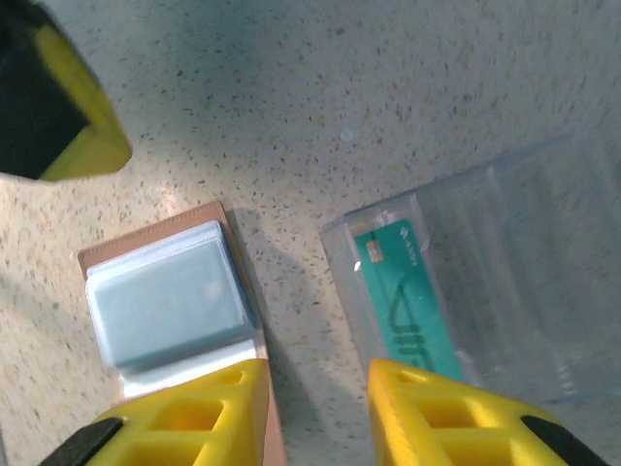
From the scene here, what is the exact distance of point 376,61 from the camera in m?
0.224

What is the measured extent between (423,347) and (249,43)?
0.205 m

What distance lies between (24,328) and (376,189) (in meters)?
0.254

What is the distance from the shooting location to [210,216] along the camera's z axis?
230mm

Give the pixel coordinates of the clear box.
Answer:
[514,292]

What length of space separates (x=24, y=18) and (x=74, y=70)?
0.024 metres

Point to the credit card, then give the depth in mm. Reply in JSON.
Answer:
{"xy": [399, 296], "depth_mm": 185}

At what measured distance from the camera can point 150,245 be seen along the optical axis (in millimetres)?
238

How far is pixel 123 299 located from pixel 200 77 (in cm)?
14.7

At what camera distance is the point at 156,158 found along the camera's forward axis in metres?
0.245

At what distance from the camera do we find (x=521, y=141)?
0.210 metres

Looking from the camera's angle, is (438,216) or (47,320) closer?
(438,216)

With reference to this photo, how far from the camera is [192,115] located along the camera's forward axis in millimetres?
242

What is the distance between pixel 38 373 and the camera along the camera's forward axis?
0.834ft

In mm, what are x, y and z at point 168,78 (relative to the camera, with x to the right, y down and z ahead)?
(-94, -104, 246)

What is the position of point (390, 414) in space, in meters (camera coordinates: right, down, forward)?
(0.014, 0.032, 0.068)

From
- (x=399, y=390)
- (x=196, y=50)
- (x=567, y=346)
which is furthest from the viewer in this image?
(x=196, y=50)

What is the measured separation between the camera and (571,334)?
20.3 cm
